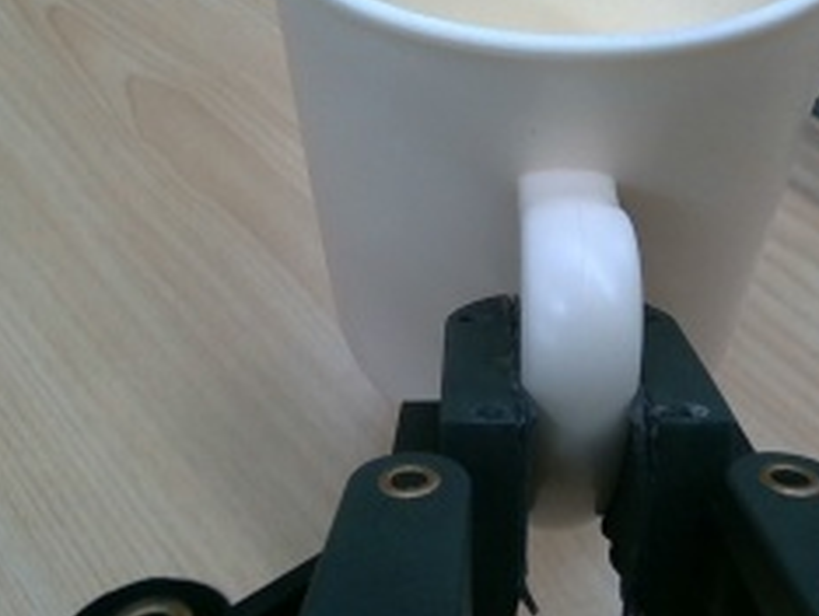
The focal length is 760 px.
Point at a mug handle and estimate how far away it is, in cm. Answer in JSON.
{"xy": [579, 239], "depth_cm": 7.9}
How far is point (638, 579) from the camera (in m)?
0.08
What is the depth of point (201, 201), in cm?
23.4
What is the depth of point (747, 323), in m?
0.21
